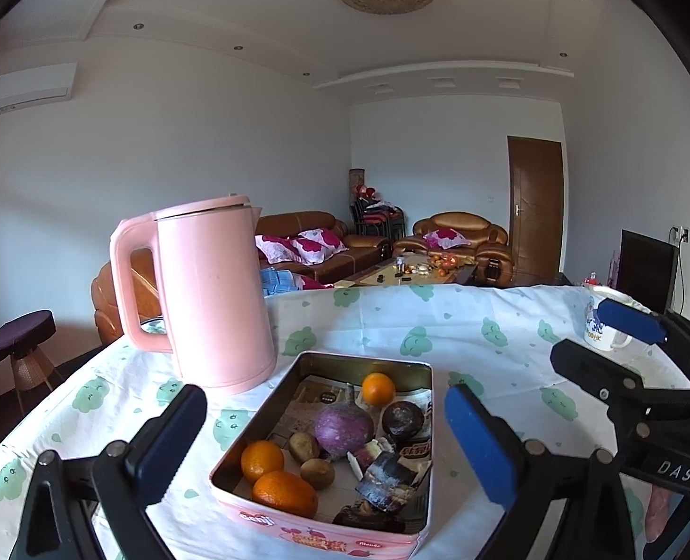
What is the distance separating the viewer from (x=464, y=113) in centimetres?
363.2

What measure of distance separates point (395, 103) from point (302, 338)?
4844 mm

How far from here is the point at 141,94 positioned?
164.5 centimetres

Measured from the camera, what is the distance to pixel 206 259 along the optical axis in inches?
10.89

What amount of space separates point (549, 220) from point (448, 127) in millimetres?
2038

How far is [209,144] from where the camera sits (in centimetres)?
240.1

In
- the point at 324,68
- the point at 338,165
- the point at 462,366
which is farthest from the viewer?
the point at 338,165

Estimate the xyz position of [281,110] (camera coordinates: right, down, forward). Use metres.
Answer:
(-0.769, -2.192, 3.174)

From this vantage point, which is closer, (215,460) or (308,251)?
(215,460)

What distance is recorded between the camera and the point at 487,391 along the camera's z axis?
0.981 feet

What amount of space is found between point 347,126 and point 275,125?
1787mm

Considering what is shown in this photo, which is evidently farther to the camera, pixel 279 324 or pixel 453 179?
pixel 453 179

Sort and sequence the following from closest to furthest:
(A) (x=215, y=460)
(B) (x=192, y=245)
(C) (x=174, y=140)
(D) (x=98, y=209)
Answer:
(A) (x=215, y=460)
(B) (x=192, y=245)
(D) (x=98, y=209)
(C) (x=174, y=140)

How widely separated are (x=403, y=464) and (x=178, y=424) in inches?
5.59

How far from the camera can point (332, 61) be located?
292.3 cm

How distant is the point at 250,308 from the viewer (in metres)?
0.324

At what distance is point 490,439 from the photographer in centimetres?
6.8

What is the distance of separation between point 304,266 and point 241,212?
2155 mm

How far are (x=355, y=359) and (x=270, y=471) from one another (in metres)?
0.160

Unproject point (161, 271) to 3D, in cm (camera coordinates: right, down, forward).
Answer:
(-20.3, -1.3, 27.5)

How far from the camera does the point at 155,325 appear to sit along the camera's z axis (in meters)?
0.447

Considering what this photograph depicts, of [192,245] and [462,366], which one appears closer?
[192,245]

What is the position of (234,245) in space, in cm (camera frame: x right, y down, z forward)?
(-11.9, -3.8, 29.4)
